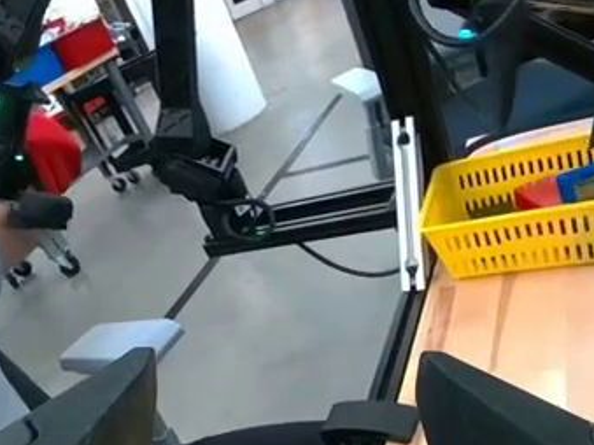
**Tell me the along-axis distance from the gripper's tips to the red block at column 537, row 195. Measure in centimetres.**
34.3 centimetres

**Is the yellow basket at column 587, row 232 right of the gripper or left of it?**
Right

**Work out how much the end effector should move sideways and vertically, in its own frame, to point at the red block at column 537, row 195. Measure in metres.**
0.224 metres to the right; 0.041 metres down

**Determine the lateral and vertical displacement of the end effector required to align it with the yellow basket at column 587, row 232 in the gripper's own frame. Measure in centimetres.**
22.8 centimetres to the right; 5.2 centimetres down

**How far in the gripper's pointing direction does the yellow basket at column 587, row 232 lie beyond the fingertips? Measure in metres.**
0.277 metres

